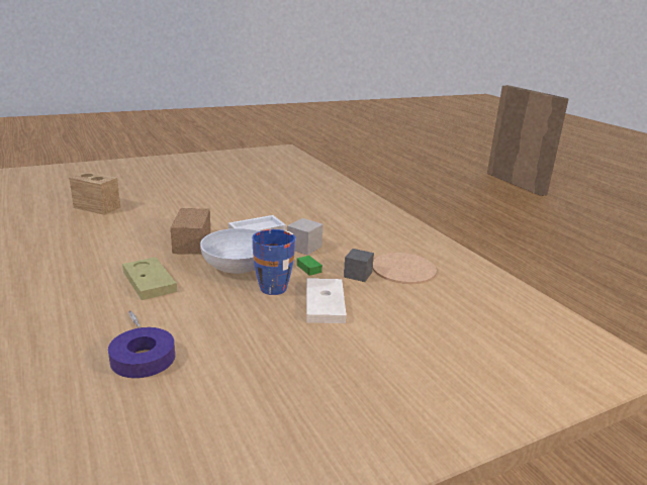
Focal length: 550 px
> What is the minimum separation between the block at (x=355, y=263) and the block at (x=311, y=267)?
Around 0.04 metres.
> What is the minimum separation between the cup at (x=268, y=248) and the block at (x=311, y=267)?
Around 0.04 metres.
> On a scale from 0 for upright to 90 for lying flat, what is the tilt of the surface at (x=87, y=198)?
Around 0 deg.
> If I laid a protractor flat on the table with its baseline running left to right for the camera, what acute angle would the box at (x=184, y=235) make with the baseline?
Around 87 deg.
